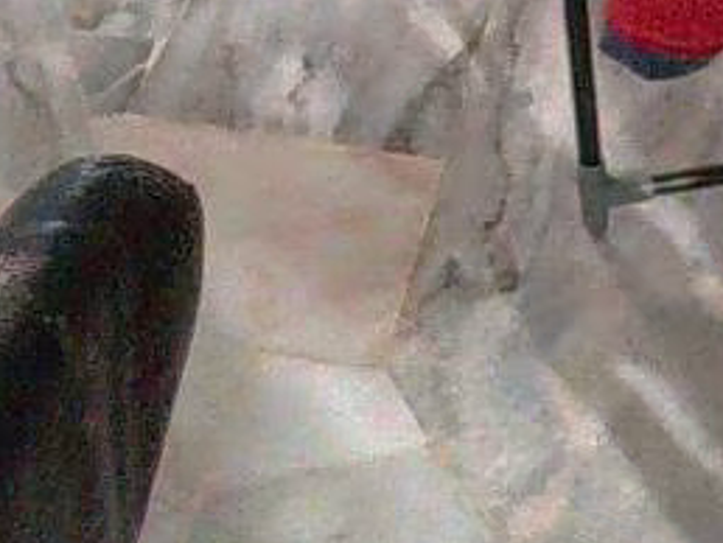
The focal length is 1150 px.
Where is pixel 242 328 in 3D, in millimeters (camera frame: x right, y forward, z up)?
(-86, 866, -41)

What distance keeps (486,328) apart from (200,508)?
0.755ft

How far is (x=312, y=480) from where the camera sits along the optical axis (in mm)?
800

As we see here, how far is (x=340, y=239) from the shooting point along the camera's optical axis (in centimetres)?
88.8

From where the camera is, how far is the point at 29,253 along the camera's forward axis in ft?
0.26

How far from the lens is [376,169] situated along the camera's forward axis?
0.92m

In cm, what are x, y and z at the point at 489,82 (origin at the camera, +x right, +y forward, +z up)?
(10.6, 93.9, 15.8)

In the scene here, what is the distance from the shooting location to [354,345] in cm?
84.2

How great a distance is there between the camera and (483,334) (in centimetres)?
82.7

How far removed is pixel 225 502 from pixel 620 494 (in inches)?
10.44

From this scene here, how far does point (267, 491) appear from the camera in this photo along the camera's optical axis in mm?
802

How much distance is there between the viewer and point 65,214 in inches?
3.32

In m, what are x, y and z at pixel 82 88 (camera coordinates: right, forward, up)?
(-0.238, 1.004, 0.160)

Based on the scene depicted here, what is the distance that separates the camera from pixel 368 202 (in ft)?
2.95

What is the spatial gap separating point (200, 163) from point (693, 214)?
39.7cm

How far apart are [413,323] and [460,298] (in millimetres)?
40

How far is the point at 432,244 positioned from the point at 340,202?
84mm

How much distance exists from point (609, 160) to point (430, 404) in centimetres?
24.0
